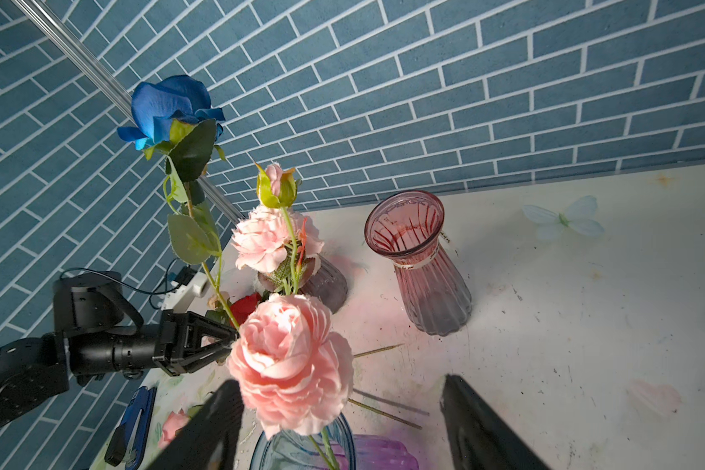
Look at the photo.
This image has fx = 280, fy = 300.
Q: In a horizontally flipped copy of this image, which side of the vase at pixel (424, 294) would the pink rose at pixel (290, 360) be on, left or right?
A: Right
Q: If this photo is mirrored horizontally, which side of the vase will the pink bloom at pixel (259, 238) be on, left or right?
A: Right
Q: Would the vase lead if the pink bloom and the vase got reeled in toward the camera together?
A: No
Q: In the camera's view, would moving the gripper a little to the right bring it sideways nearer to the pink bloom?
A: No
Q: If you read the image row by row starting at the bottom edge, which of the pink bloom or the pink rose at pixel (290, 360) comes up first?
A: The pink rose
